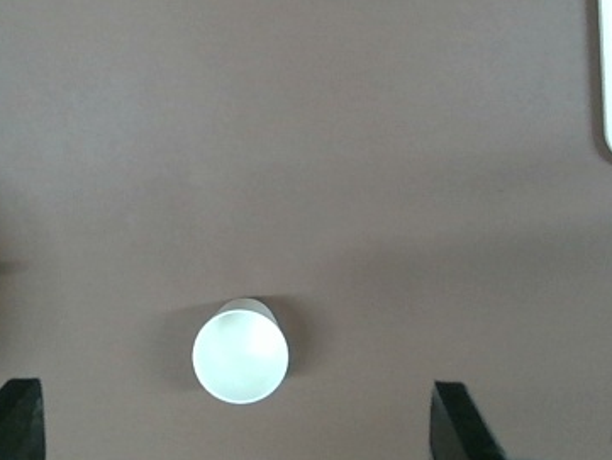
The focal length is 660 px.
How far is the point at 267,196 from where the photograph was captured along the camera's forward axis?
23.76 inches

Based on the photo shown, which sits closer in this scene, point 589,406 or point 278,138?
point 278,138

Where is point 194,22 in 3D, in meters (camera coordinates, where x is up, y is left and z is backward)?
(0.188, 0.101, -0.577)

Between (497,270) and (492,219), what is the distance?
0.157ft

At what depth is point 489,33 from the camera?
593 millimetres

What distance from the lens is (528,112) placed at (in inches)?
23.81

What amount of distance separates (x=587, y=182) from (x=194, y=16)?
393 mm

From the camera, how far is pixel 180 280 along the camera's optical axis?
24.04 inches

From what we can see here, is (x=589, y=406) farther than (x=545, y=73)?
Yes

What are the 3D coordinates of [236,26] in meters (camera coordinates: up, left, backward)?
(0.185, 0.063, -0.580)

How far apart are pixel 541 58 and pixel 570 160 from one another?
9.8 centimetres

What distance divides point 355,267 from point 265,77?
0.634ft

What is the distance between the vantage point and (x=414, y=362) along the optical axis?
2.074 ft

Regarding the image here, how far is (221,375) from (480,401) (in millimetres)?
260

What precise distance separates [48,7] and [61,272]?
24.2cm

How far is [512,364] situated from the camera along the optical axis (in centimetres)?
63.7

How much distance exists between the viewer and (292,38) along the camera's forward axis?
1.916 feet

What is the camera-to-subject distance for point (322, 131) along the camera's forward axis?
598 mm

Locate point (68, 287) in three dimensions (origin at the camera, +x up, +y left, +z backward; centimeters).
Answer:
(-5.3, 22.0, -60.6)

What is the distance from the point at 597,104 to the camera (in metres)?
0.61

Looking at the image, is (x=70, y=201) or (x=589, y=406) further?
(x=589, y=406)
